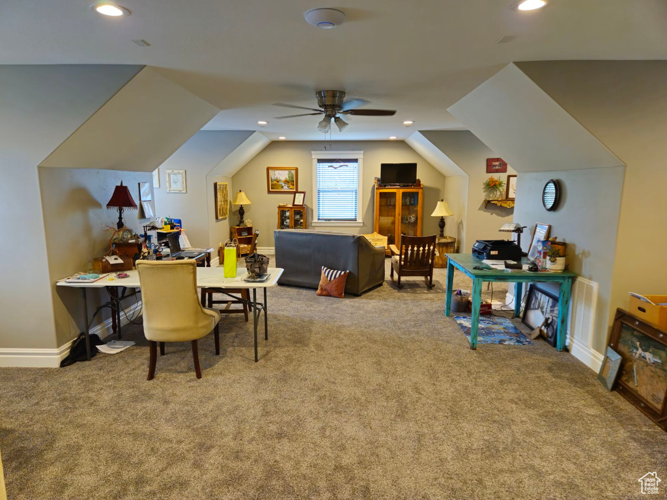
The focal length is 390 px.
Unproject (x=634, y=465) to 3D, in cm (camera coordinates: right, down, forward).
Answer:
(168, 120, 215)

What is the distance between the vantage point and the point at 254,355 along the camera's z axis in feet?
11.5

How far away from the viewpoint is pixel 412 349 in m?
3.67

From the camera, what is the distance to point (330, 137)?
7.75 metres

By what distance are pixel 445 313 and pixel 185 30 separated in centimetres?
379

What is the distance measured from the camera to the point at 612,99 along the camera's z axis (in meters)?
2.87

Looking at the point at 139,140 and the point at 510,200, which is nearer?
the point at 139,140

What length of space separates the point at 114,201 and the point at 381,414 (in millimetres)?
3134

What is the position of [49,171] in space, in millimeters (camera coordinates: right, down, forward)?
(-2317, -640, 3141)

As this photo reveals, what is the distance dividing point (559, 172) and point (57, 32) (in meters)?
4.18

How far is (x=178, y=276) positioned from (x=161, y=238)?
10.7 feet

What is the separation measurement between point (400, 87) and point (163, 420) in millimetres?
3406

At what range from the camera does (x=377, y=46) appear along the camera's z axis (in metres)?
2.58

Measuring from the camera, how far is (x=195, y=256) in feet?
14.4

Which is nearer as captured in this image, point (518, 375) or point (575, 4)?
point (575, 4)

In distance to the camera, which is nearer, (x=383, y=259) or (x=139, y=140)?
(x=139, y=140)

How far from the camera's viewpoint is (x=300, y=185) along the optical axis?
845 cm

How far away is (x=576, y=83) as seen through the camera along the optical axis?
287cm

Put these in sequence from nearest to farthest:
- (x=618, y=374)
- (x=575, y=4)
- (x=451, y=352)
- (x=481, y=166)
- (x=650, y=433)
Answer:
(x=575, y=4) → (x=650, y=433) → (x=618, y=374) → (x=451, y=352) → (x=481, y=166)

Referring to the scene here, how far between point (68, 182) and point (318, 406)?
2.87m

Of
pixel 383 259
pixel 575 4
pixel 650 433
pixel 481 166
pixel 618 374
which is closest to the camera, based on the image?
pixel 575 4

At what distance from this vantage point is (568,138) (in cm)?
316

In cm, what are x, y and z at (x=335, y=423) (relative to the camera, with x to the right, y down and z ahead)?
(1, 114, 253)
